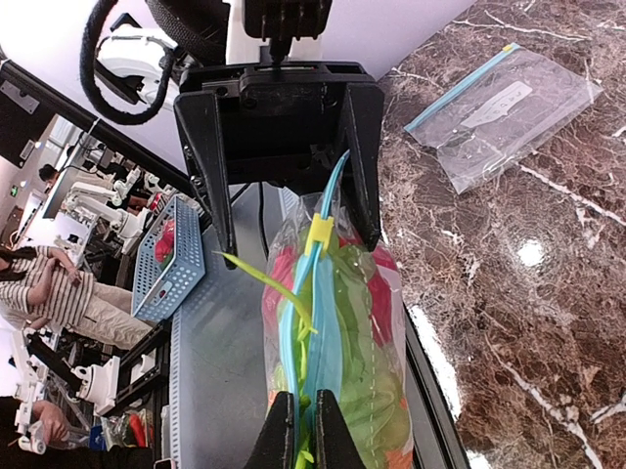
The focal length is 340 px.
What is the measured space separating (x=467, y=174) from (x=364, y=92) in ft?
0.79

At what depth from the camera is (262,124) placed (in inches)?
6.41

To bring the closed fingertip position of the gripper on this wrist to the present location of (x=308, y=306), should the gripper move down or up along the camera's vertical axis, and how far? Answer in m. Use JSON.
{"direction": "up", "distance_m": 0.029}

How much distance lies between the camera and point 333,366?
99 mm

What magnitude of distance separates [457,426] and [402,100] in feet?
1.56

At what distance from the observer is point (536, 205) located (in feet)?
0.92

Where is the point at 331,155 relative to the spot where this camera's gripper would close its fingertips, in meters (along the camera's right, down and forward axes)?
(0.014, -0.095, 0.084)

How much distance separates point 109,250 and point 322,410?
4.09 metres

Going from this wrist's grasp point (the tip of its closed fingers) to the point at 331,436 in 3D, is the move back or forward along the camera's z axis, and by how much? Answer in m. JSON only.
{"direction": "back", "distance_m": 0.026}

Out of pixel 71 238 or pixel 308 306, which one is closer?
pixel 308 306

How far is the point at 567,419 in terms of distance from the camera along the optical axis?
0.582ft

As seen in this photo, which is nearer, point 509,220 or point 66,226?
point 509,220

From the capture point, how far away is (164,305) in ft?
2.25

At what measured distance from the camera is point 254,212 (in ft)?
2.19

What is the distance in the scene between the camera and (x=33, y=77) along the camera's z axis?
18.63 inches

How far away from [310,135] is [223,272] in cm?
51.5

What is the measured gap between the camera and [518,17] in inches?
15.38

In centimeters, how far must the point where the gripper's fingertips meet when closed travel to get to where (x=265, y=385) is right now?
36.6

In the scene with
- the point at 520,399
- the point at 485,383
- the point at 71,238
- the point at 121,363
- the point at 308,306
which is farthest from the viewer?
the point at 71,238

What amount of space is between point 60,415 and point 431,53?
1.18m

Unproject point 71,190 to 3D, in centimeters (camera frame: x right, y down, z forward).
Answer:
(-85.2, -16.6, 102.4)

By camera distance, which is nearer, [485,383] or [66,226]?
[485,383]

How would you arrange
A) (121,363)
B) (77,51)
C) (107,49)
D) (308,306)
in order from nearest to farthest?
1. (308,306)
2. (107,49)
3. (77,51)
4. (121,363)

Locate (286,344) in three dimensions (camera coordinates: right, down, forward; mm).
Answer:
(-5, 34, 100)

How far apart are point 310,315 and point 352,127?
0.09 metres

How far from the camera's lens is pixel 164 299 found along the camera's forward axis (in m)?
0.68

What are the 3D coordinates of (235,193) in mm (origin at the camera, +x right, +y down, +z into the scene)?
(-160, -97, 771)
